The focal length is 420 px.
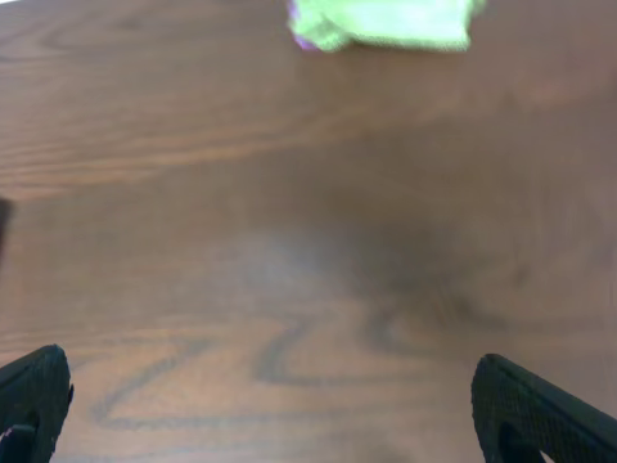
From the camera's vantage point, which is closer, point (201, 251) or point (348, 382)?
point (348, 382)

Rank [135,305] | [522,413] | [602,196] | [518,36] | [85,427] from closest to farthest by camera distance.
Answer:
1. [522,413]
2. [85,427]
3. [135,305]
4. [602,196]
5. [518,36]

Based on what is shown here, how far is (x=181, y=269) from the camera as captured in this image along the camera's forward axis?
37.5 cm

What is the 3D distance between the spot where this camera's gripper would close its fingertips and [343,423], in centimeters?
25.5

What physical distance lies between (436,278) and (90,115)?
40.9 centimetres

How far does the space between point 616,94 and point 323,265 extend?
1.139 feet

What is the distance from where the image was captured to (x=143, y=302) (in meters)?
0.361

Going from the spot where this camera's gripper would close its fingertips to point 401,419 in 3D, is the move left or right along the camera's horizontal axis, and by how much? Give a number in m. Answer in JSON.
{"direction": "right", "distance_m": 0.079}

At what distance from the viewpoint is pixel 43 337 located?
0.349 m

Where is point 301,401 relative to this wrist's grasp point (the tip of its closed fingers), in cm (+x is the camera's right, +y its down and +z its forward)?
(0.4, 9.9, 23.3)

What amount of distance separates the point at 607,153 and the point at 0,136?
25.06 inches

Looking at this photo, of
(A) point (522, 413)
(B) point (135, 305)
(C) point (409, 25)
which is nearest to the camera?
(A) point (522, 413)

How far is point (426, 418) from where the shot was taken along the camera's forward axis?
322 mm

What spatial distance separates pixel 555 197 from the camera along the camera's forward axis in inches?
15.69

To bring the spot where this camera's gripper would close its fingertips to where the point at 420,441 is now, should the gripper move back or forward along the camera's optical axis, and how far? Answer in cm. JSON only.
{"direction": "forward", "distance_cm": 22.1}

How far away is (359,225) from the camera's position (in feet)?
1.280

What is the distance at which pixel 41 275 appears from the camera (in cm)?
37.3

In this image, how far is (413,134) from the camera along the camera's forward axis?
43.2cm

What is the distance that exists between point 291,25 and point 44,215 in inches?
14.09

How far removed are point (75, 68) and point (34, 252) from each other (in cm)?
24.7

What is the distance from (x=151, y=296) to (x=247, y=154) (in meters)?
0.170

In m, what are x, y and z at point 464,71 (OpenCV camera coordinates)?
(0.167, -0.173, 0.465)

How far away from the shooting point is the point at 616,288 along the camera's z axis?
1.188ft

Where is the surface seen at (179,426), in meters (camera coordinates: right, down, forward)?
(-0.102, 0.153, 0.319)

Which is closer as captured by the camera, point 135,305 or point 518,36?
point 135,305

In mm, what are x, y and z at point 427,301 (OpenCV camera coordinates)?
(98, 58, 359)

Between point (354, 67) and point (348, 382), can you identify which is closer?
point (348, 382)
